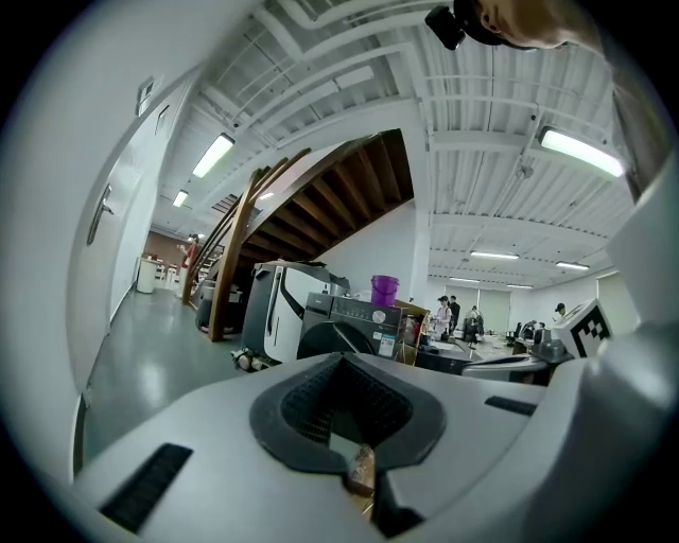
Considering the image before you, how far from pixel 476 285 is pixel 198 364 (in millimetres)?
6672

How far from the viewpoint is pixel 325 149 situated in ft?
5.09

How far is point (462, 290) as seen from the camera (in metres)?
4.55

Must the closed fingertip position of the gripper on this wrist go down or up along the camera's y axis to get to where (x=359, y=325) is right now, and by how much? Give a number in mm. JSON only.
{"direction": "down", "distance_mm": 217}

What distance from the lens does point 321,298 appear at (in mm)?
970

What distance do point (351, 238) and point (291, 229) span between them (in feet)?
3.08

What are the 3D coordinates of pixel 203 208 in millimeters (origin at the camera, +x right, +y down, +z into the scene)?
(-3476, -1701, 3272)

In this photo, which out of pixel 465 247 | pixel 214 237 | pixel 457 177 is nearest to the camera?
pixel 457 177

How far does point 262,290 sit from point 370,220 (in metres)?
1.88

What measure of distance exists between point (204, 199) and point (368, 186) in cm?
390.7

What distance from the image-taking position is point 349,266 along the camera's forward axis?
2.40 metres

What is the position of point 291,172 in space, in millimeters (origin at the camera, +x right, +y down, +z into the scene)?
(-551, -1216, 1691)

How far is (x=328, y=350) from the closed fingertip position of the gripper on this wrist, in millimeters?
801

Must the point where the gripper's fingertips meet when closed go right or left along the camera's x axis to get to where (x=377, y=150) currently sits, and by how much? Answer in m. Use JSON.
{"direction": "right", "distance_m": 0.408}

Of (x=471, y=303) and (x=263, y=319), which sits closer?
(x=263, y=319)

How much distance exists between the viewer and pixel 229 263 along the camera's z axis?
68.41 inches

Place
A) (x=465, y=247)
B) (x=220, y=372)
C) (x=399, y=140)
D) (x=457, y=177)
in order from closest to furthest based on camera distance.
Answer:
(x=220, y=372) < (x=399, y=140) < (x=457, y=177) < (x=465, y=247)

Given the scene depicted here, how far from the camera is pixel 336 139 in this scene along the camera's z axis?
1348 mm

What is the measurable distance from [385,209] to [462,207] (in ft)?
4.39

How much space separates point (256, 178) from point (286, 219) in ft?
2.67

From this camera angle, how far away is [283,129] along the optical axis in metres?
1.46

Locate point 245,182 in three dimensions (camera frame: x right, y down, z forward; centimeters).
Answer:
(-155.9, -154.9, 229.7)

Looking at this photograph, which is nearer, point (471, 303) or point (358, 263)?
point (358, 263)

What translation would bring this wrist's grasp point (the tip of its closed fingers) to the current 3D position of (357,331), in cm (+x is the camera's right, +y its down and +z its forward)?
(9.5, 25.1, 70.3)

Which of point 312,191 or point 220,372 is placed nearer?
point 220,372

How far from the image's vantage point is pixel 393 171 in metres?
1.79

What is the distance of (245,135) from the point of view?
1.53 m
